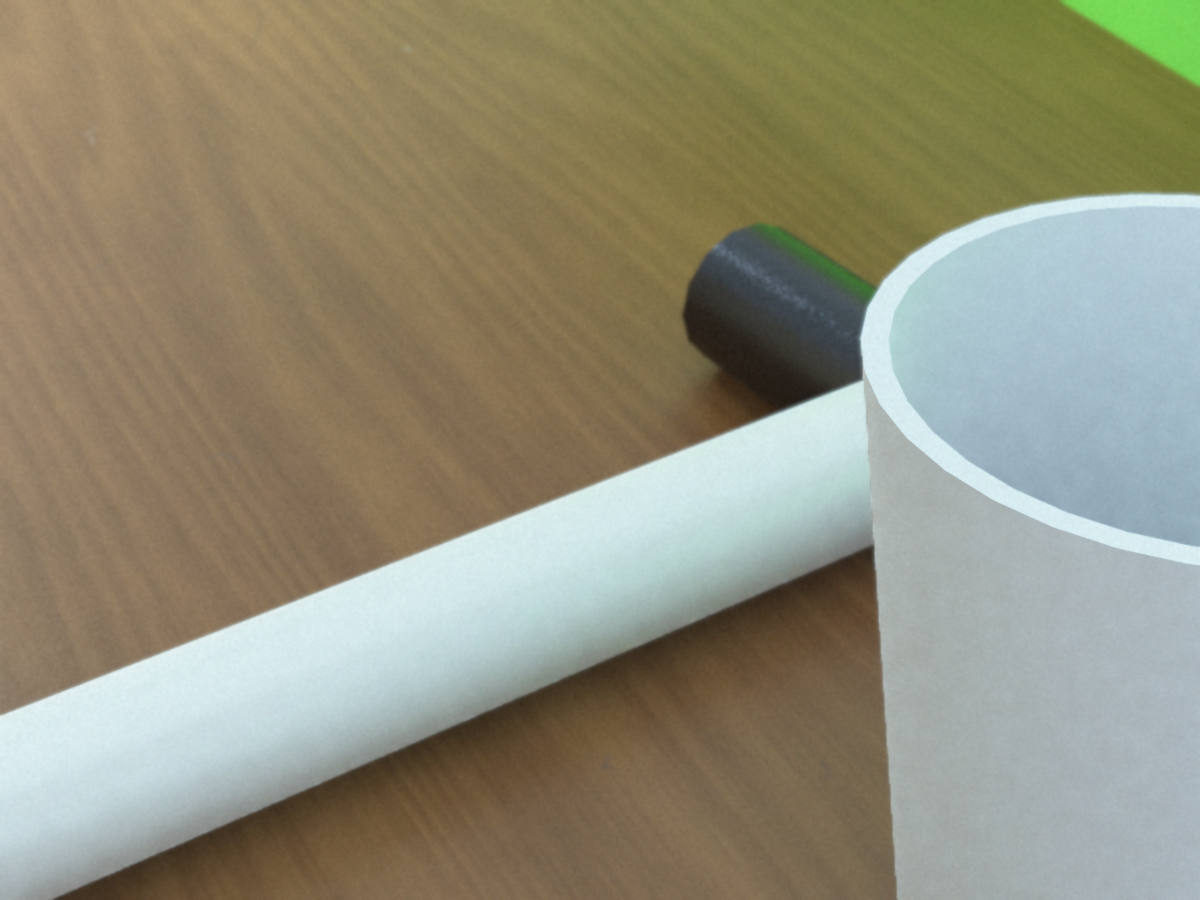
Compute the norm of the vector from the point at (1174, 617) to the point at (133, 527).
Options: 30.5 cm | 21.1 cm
21.1 cm
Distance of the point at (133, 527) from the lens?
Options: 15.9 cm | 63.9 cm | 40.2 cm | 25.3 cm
40.2 cm
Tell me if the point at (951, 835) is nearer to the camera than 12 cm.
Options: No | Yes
No
